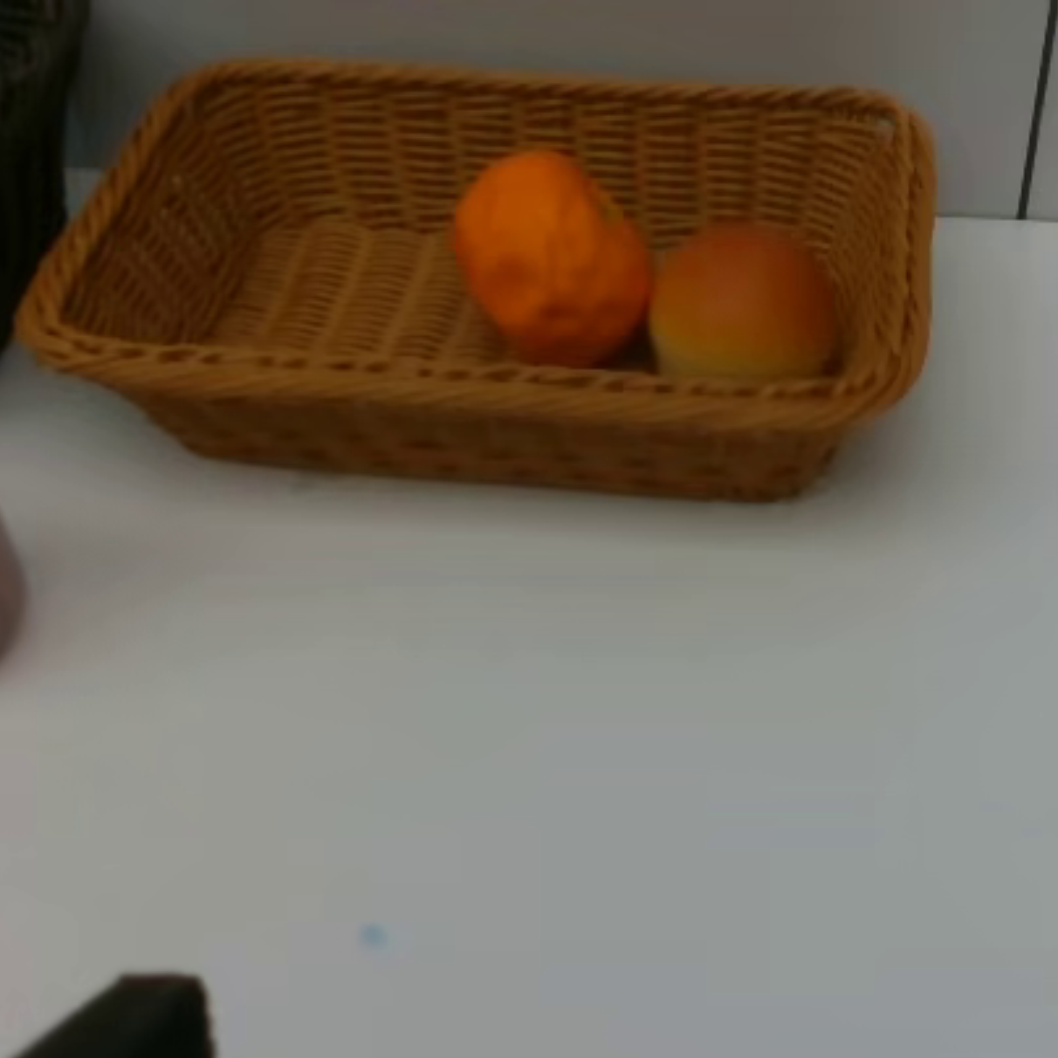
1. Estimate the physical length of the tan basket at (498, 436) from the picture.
about 29.6 cm
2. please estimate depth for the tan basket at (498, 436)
about 51.6 cm
